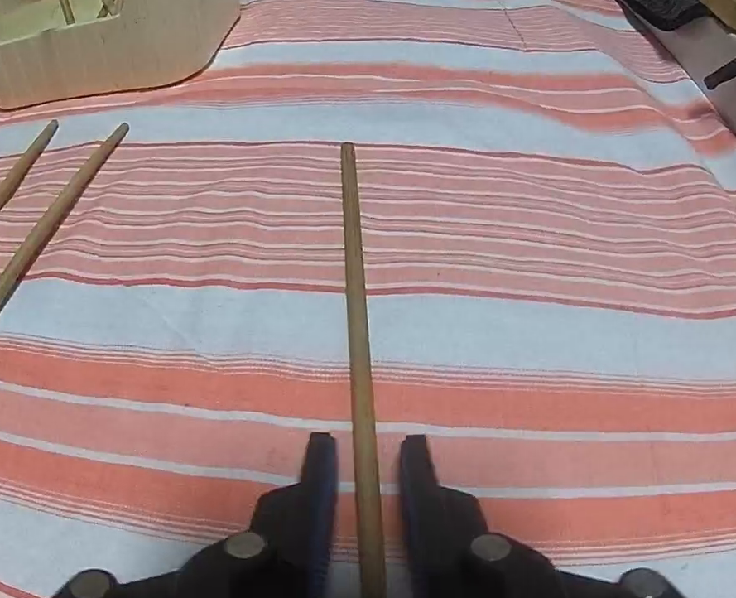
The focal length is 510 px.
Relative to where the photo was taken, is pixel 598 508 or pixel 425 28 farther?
pixel 425 28

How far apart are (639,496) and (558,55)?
0.253m

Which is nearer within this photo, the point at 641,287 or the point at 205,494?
the point at 205,494

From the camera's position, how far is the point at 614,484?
0.121m

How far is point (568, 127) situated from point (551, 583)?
211 mm

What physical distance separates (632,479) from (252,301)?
12.7 centimetres

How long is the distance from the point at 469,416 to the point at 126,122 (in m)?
0.211

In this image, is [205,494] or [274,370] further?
[274,370]

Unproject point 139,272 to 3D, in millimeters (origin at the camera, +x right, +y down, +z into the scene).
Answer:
(-80, -10, 166)

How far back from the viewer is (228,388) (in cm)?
14.0

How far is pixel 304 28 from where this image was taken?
28.8 centimetres

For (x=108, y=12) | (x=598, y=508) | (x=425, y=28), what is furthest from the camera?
(x=425, y=28)

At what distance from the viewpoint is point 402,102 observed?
0.232 meters

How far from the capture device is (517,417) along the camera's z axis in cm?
13.5

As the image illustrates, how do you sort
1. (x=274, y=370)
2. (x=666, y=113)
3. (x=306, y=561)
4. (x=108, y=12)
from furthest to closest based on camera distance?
(x=666, y=113) > (x=108, y=12) > (x=274, y=370) > (x=306, y=561)

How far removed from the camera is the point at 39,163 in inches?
8.18

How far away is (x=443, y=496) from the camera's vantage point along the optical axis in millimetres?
100

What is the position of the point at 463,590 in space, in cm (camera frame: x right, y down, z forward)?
(1.6, 4.8, 7.2)

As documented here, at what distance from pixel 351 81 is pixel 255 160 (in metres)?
0.077

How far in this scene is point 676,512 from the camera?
0.114 m

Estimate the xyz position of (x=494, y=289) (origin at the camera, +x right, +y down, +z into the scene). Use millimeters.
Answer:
(41, -3, 162)

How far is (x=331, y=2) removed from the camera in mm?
321

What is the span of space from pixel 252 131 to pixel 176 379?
12.5 cm
